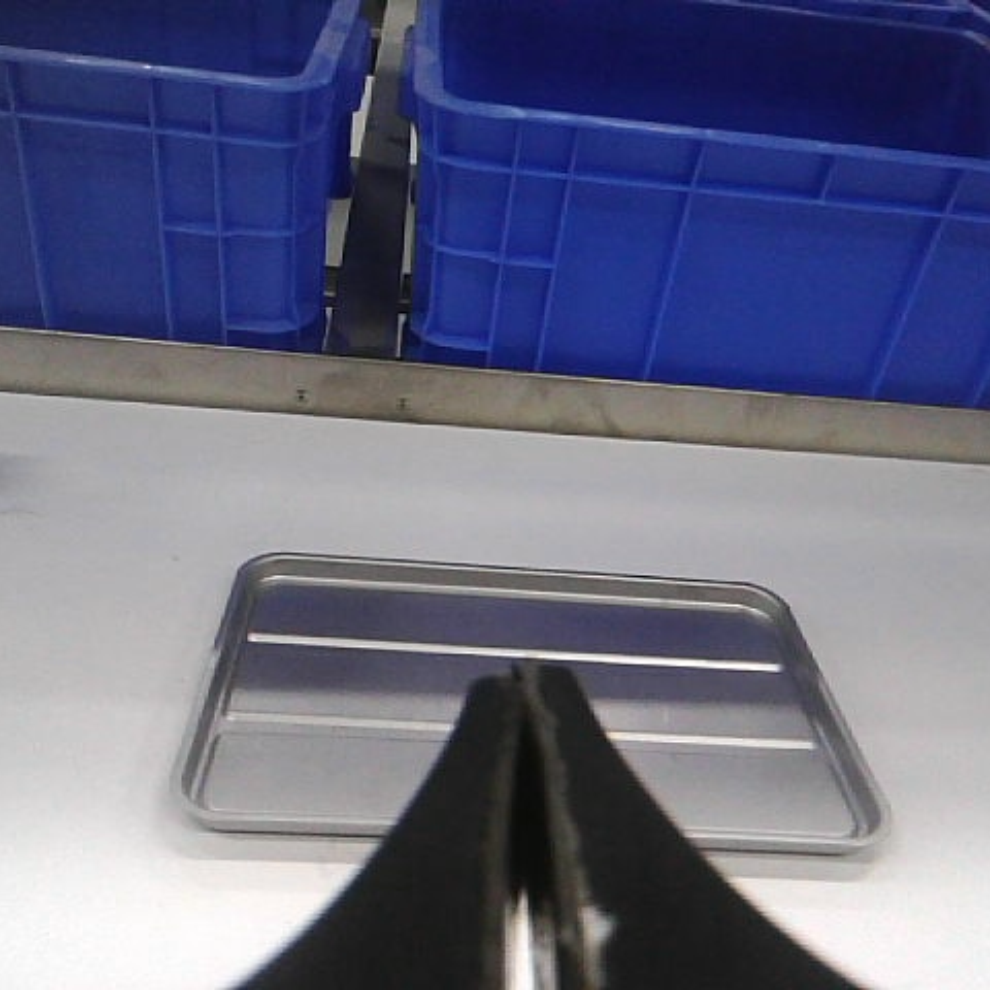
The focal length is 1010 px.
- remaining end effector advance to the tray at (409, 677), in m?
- ~0.238 meters
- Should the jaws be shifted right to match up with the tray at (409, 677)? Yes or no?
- No
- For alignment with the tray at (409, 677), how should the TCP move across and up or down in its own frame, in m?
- 0.041 meters to the left / 0.139 meters down
